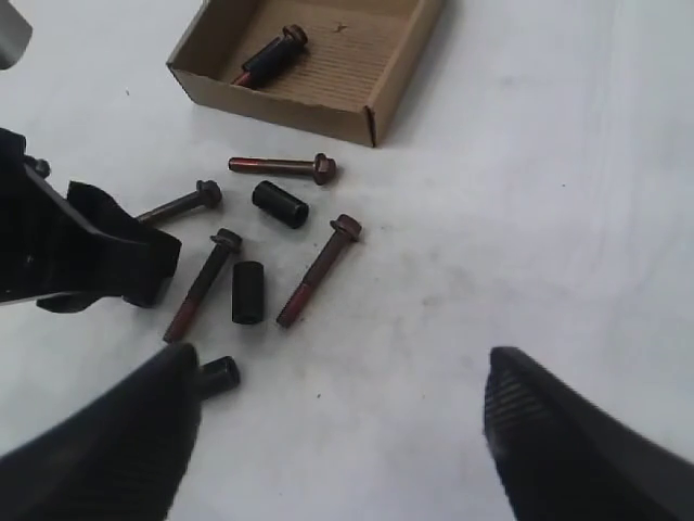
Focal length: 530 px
Where along the depth axis is the spot at pixel [437, 223], counting from the camera?
Approx. 31.4 cm.
Quick one: depth of the spot at pixel [445, 379]?
Approx. 27.4 cm.
How far does the spot at pixel [414, 54] lie from the point of view of this shot?
Approx. 35.1 cm.
How far off is the spot at pixel [437, 223] from the spot at pixel [588, 168]?
Approx. 9.3 cm.
Between the spot at pixel [414, 54] and the spot at pixel [468, 67], what's the distance?
Approx. 4.0 cm.
camera to the spot at pixel [468, 67] distance pls
Approx. 36.1 cm.
